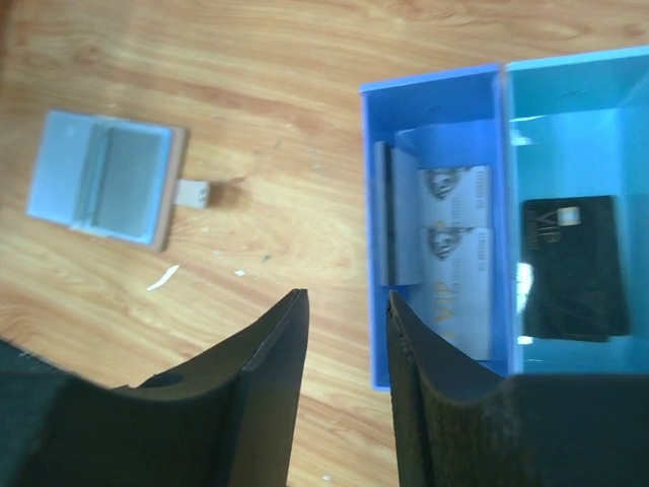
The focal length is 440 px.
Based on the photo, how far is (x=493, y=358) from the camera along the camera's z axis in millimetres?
278

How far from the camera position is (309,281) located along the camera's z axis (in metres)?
0.327

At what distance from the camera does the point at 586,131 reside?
263 millimetres

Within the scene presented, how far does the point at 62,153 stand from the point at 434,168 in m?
0.325

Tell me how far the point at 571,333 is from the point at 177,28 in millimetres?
383

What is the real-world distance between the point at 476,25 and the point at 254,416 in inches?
11.89

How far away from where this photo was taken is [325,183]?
0.325m

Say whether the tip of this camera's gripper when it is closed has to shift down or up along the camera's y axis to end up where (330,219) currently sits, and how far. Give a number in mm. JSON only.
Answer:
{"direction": "up", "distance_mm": 36}

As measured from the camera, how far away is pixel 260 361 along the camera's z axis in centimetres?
8.5

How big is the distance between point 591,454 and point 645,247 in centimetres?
25.9

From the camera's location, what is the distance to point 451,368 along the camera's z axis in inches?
3.07

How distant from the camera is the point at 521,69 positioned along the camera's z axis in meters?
0.208

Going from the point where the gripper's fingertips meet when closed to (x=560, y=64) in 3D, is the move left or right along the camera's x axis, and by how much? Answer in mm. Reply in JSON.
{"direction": "right", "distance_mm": 109}

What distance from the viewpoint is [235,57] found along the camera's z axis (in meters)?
0.356

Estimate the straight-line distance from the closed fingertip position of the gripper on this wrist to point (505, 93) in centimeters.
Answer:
14.4

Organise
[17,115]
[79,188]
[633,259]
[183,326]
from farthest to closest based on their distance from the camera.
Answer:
[17,115] → [79,188] → [183,326] → [633,259]

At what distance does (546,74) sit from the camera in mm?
213

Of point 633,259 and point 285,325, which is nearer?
point 285,325

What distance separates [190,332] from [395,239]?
7.80 inches

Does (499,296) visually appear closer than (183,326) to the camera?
Yes

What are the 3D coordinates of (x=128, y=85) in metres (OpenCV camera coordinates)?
(-0.170, -0.138, 0.393)

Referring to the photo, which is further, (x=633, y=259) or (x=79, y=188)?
(x=79, y=188)

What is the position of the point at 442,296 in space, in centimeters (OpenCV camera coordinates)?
(8.1, 3.6, 29.1)

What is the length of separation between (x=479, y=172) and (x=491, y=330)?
10.5 centimetres

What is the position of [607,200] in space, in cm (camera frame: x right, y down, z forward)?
(17.6, -2.7, 25.5)

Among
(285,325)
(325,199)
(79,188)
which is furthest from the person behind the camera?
(79,188)

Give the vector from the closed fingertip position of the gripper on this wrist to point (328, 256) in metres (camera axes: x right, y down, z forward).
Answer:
(-0.003, -0.009, 0.174)
